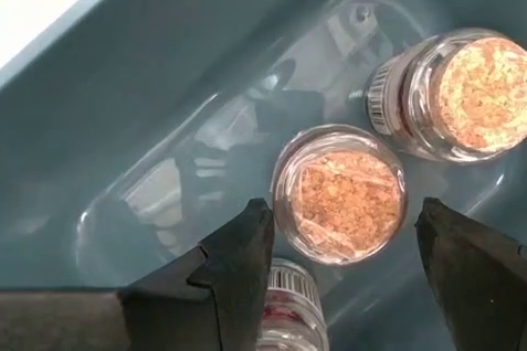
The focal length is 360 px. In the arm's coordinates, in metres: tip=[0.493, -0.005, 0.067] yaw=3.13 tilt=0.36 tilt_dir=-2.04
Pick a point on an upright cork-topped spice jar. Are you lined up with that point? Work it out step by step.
Upright cork-topped spice jar: at (338, 190)
Spot straight below the gripper: (344, 218)
Gap right in the image ≈ -0.005 m
Gap up in the image ≈ 0.010 m
Image right, in the arm's axes = (cos(yaw), sin(yaw)) = (cos(3.13), sin(3.13)) = (-1.000, 0.012)
Image up, in the arm's axes = (-sin(yaw), cos(yaw)) = (-0.012, -1.000)
Move = gap right × image right + gap up × image up = -0.005 × (-1.000, 0.012) + 0.010 × (-0.012, -1.000) = (0.005, -0.010) m
New position = tip + move = (0.493, -0.005) + (0.005, -0.010) = (0.498, -0.015) m
Length of the move = √(0.005² + (-0.010)²) = 0.011 m
Lined up (within 0.02 m)? 0.011 < 0.02, so yes
